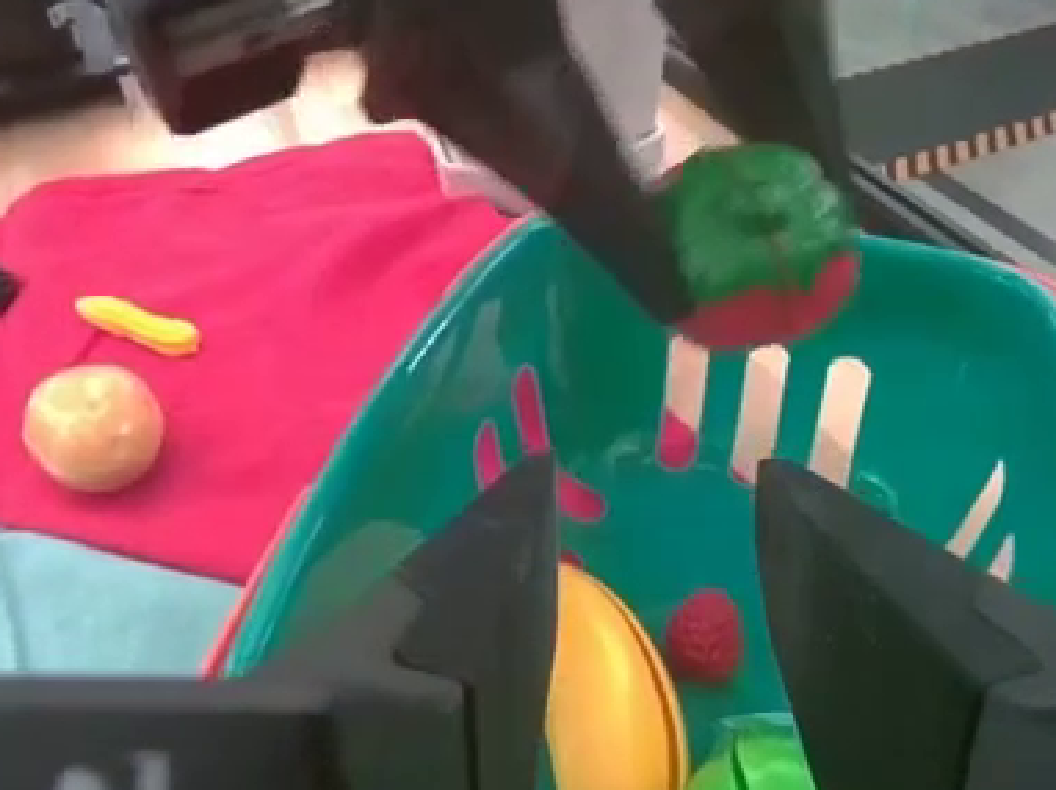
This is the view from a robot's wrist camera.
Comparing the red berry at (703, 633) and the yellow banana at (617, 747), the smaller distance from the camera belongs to the yellow banana.
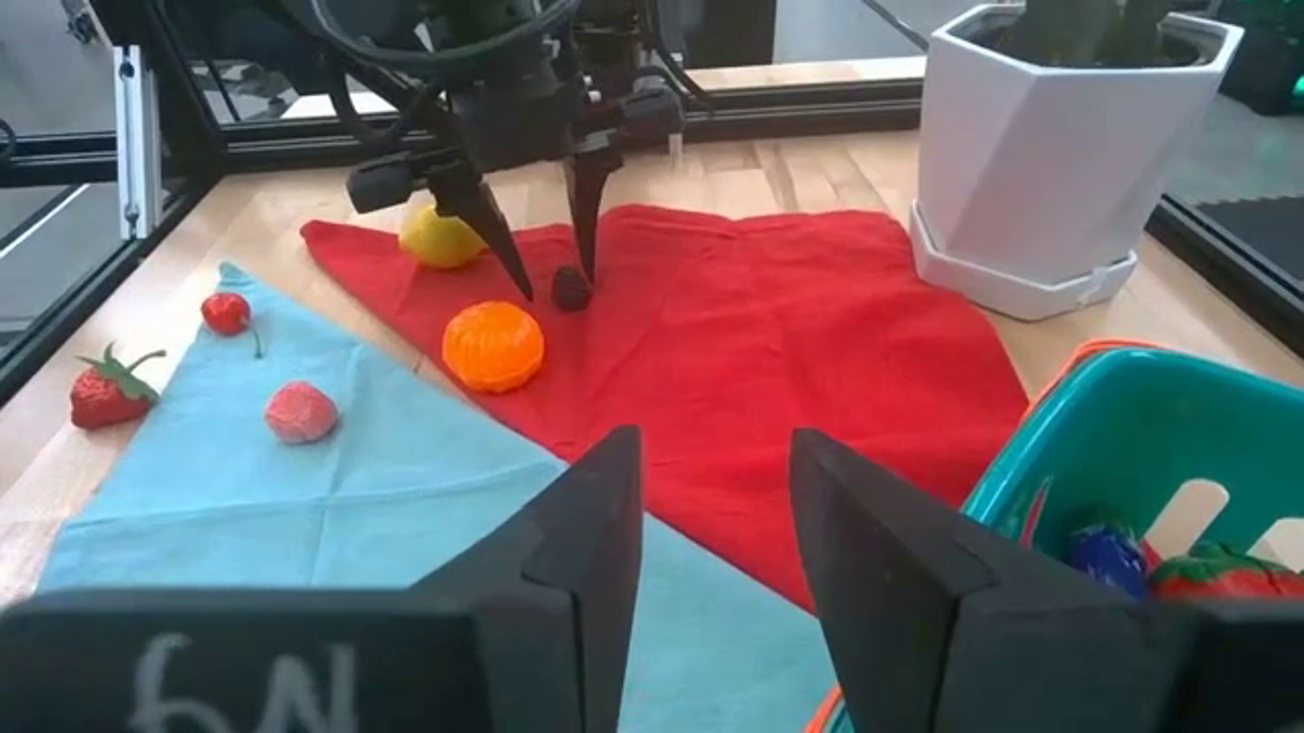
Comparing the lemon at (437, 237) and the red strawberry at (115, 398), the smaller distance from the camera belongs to the red strawberry.
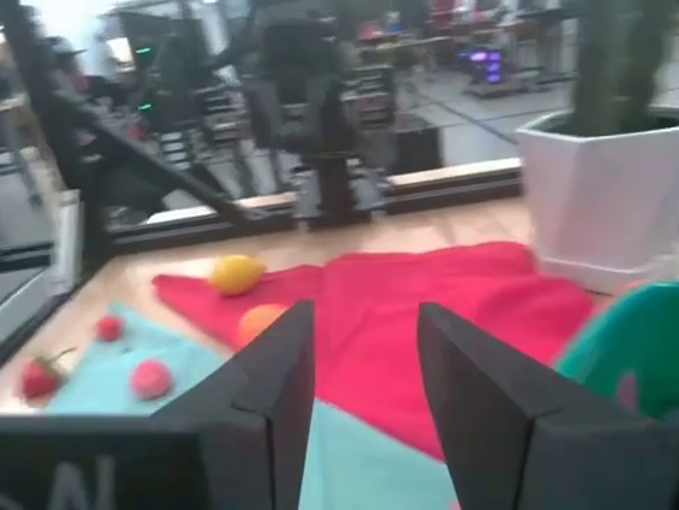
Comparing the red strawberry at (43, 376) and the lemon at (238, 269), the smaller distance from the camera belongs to the red strawberry.
